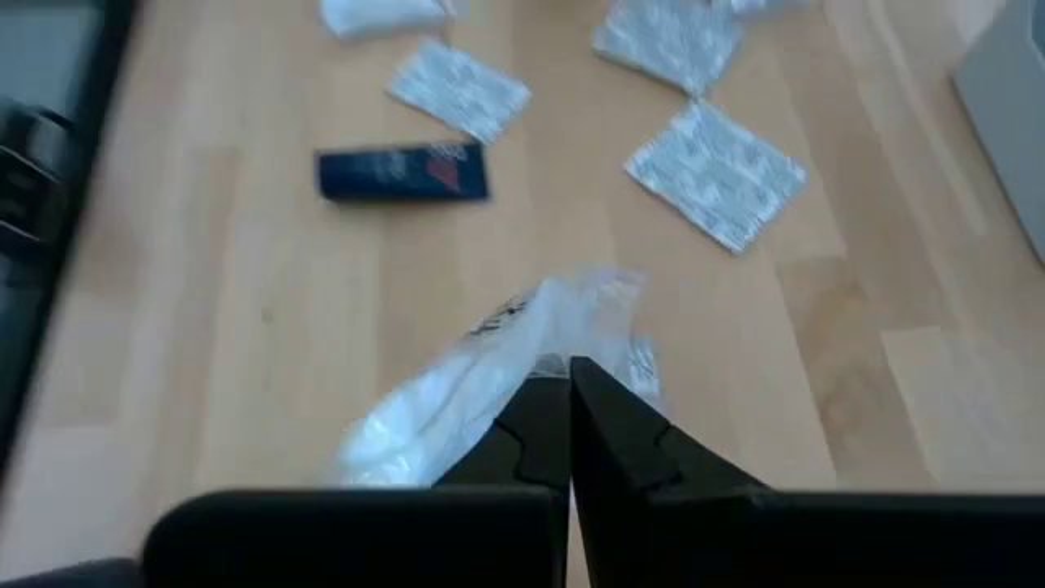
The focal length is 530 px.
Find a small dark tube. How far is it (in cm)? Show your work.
Location: (426, 172)
Edge pixels: (317, 171), (484, 171)
Apparent size = 484 - 317 = 167 px
True size ≈ 10.0 cm
Depth = focal length · true size / apparent size = 530 · 10.0 / 167 = 31.7 cm
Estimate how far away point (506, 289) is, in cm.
31.0
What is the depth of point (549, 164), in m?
0.345
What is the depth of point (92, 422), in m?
0.281
